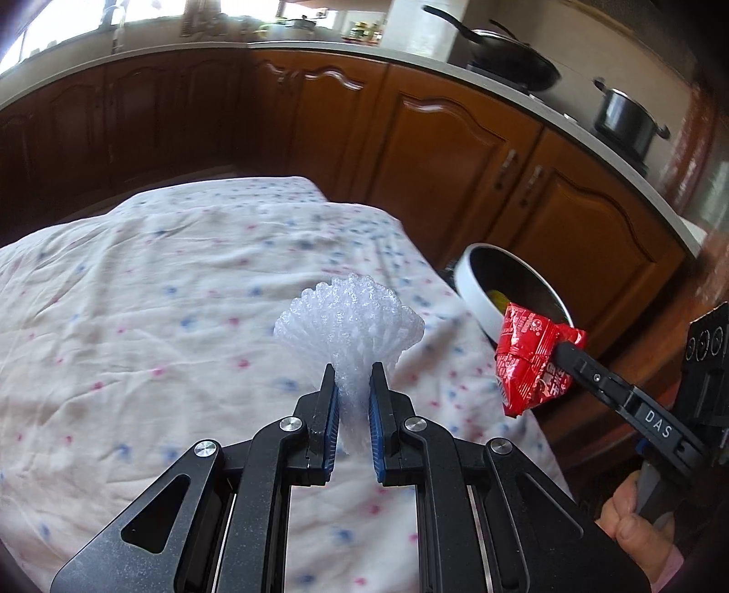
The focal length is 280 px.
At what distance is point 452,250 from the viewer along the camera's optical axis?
2.382 ft

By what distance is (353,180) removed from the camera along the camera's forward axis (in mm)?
859

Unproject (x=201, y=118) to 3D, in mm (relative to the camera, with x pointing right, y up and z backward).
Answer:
(-742, 896, -1034)

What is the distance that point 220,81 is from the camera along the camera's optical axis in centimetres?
95.1

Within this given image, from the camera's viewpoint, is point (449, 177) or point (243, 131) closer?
point (449, 177)

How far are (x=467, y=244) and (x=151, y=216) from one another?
691 mm

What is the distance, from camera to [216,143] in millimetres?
1192

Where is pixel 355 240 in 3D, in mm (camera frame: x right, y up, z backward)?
(5, 74, -343)

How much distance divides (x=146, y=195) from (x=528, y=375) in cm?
61.7

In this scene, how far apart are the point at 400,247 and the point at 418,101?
522 mm

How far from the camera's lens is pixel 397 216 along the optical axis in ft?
2.66

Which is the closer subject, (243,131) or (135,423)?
(135,423)

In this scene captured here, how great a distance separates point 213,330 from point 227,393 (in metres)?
0.06

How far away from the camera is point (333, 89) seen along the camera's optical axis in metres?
0.74

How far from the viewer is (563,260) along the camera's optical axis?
517mm

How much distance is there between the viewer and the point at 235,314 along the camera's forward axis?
0.742 ft

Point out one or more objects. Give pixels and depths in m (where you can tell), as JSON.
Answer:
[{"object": "desk", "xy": [160, 283], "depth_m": 0.224}, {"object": "white foam net", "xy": [351, 315]}]

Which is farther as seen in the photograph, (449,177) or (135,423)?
(449,177)
